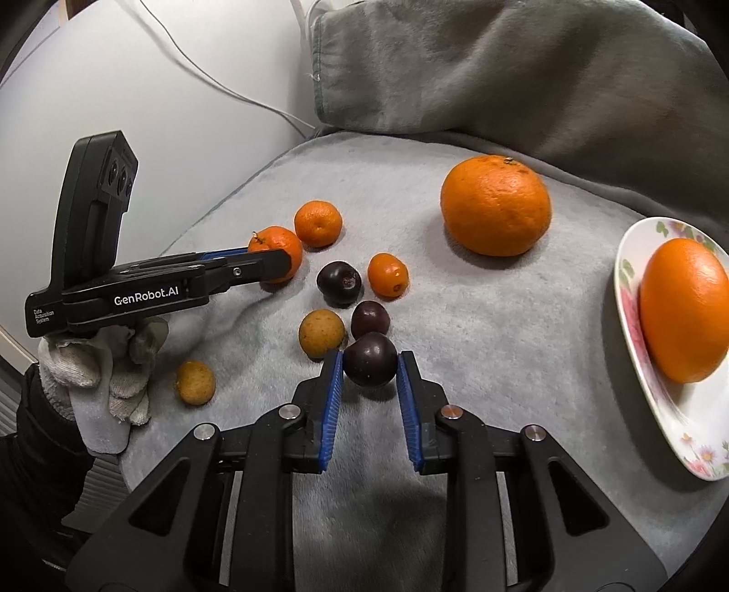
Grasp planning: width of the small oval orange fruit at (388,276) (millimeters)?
About 24 mm.
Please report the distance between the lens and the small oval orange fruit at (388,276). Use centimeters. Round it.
It's 16 cm away.
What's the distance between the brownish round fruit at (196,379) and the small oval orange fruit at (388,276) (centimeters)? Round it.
approx 13 cm
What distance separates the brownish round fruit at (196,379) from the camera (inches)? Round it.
Roughly 5 in from the viewpoint.
